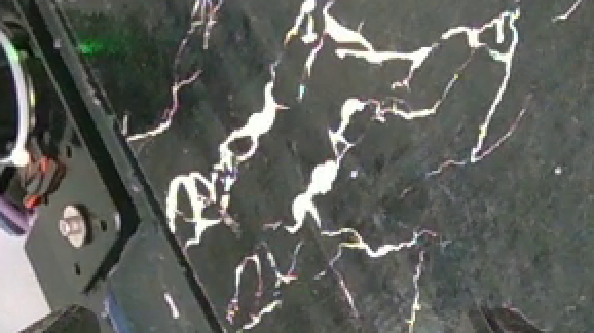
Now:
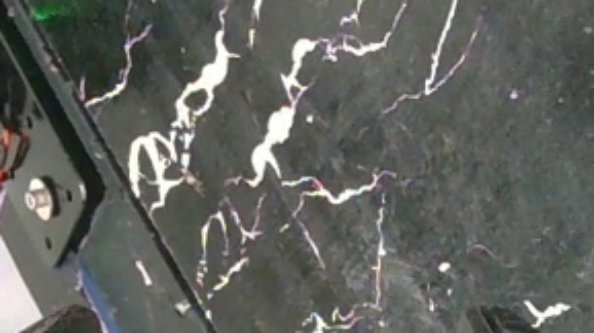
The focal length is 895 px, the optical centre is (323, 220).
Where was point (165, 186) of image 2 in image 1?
[202, 224]
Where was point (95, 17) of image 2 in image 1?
[144, 58]
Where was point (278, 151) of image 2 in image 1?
[319, 201]
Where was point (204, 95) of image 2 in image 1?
[249, 142]
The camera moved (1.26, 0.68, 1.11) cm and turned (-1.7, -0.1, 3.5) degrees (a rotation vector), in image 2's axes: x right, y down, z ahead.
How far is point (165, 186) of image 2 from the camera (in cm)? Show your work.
Match in image 1: (202, 224)
Lens distortion: small
Without the rotation = (202, 224) rotated by (1.7, 0.1, -3.5) degrees = (203, 205)
Parallax in x = 203 - 165 = 38 px
Pixels from centre = 203 - 323 = -120 px
Depth = (focal length * move right - pixels from centre * move ahead) / parallax = (895 * 1.26 - (-120) * 1.11) / 38 = (1127.7 - (-133.2)) / 38 = 1260.9 / 38 = 33.2 cm
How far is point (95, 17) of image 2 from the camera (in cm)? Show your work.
Match in image 1: (144, 58)
Lens distortion: small
Without the rotation = (144, 58) rotated by (1.7, 0.1, -3.5) degrees = (134, 42)
Parallax in x = 134 - 95 = 39 px
Pixels from centre = 134 - 323 = -189 px
Depth = (focal length * move right - pixels from centre * move ahead) / parallax = (895 * 1.26 - (-189) * 1.11) / 39 = (1127.7 - (-209.79)) / 39 = 1337.49 / 39 = 34.3 cm
